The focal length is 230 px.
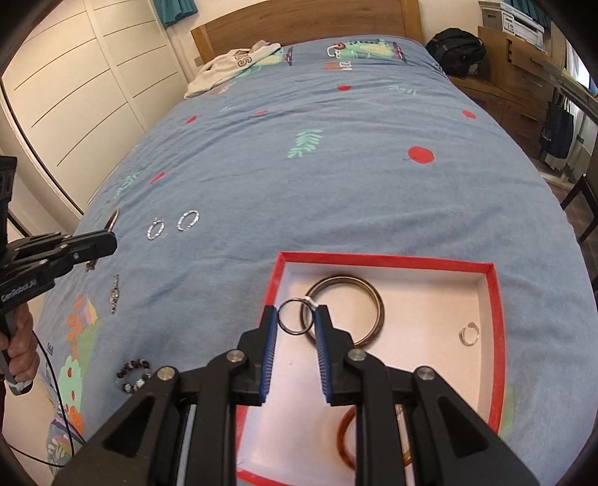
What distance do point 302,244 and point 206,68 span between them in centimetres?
149.2

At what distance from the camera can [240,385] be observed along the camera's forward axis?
0.221ft

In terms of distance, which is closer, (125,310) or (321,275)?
(321,275)

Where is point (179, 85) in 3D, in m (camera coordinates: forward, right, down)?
(1.324, -0.945, -1.355)

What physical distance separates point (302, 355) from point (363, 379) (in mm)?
133

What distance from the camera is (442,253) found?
0.679ft

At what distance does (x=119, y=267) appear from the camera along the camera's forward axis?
1.058 feet

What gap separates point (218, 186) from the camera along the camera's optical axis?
0.35 m

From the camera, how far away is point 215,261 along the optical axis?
0.27 meters

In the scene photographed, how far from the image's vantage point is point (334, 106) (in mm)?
453

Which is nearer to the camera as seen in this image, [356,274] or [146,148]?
[356,274]

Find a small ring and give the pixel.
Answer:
[295, 316]

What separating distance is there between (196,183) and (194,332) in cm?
27.9

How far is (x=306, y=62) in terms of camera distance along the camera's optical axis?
2.695ft

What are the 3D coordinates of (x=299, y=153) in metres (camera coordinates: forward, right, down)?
(0.362, 0.007, -0.166)

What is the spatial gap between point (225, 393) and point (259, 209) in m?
0.26

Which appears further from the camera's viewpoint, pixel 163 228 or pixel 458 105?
pixel 458 105

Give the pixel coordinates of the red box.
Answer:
(497, 336)

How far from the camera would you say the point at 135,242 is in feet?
1.13
